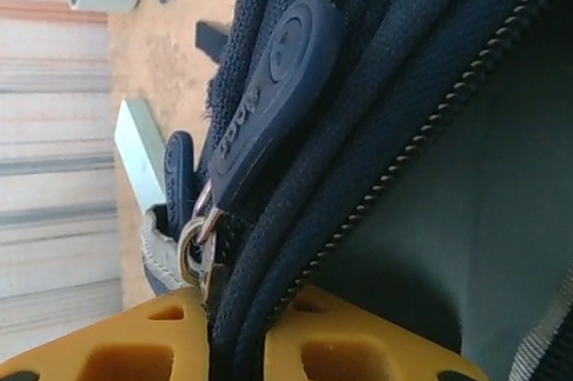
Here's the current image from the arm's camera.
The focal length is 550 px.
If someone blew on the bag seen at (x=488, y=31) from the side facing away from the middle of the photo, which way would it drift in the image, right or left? Left
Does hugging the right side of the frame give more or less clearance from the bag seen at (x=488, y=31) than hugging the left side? Less
